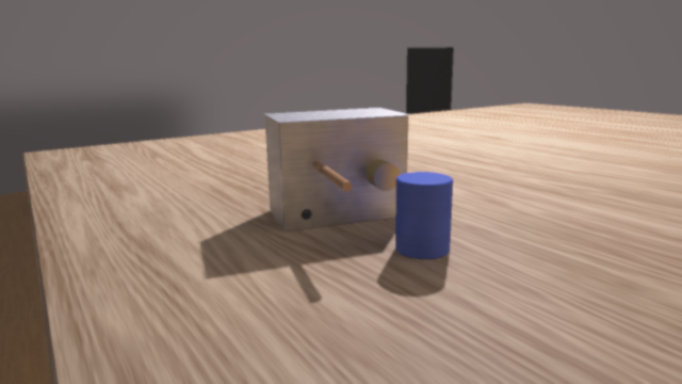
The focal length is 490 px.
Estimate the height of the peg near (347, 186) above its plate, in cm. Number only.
5.5
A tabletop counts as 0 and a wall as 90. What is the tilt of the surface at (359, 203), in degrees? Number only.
90
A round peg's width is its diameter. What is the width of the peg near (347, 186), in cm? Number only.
0.5
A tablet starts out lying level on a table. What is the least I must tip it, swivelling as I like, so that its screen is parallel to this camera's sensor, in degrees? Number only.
75
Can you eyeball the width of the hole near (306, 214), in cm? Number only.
0.7
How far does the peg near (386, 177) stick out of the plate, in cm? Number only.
1.3
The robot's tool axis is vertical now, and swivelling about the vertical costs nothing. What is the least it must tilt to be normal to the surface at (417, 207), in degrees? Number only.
90
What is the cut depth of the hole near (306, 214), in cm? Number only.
1.4
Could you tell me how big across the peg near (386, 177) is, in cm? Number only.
1.7
